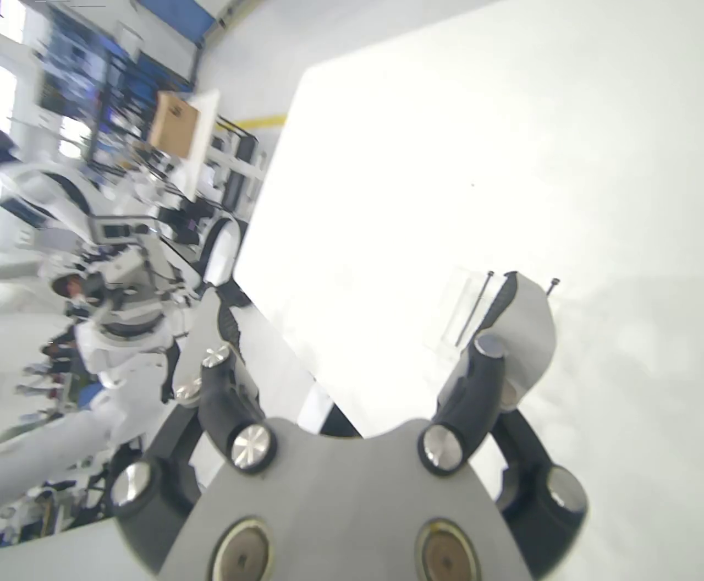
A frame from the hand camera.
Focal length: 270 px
Tell me which of the point at column 69, row 132 and the point at column 395, row 228 sits nearer to the lens. -> The nearer one is the point at column 395, row 228.
How far is the point at column 313, row 166 from the point at column 621, row 80? Report lengths in centimetres. -> Straight line: 45 cm.
Looking at this photo, is the point at column 313, row 166 or the point at column 188, row 106 farther from where the picture was taken? -> Probably the point at column 188, row 106.
